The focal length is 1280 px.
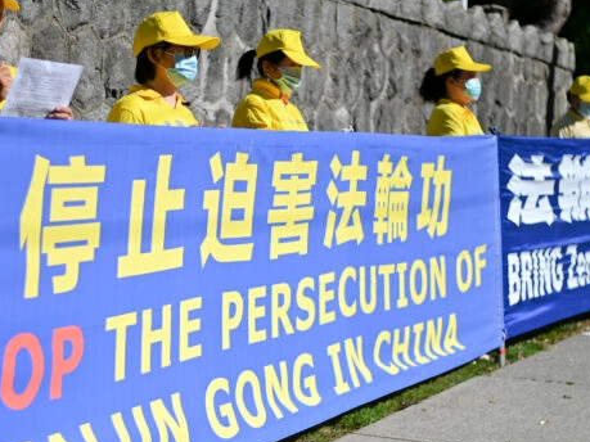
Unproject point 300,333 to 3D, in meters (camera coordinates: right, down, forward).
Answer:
(0.02, 0.52, 5.90)

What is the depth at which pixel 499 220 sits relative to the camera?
330 inches

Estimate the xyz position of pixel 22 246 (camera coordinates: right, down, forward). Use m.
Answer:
(-0.86, 0.08, 4.08)

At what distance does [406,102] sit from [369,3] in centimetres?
122

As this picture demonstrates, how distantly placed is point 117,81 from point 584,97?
470 centimetres

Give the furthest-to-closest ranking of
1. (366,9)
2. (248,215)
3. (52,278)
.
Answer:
(366,9) > (248,215) > (52,278)

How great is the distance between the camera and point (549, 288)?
9.20 metres

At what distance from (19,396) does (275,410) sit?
1.79 m

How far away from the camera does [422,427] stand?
6.43m

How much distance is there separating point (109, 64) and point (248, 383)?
3.74 meters

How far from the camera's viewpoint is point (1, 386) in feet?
13.2

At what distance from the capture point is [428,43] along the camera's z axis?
13.2m

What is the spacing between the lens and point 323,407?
20.1 feet

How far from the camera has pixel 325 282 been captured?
614 centimetres

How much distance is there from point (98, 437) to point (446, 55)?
5660 mm

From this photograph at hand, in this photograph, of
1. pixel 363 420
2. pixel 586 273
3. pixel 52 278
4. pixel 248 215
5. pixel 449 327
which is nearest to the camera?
pixel 52 278

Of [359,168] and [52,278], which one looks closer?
[52,278]

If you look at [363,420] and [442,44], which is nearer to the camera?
[363,420]

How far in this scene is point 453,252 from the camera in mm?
7621

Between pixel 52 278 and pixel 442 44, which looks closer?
pixel 52 278

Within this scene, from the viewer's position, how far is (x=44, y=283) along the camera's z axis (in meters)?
4.20

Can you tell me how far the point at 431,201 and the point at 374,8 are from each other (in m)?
5.00

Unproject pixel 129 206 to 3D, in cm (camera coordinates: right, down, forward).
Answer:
(-60, -5, 463)
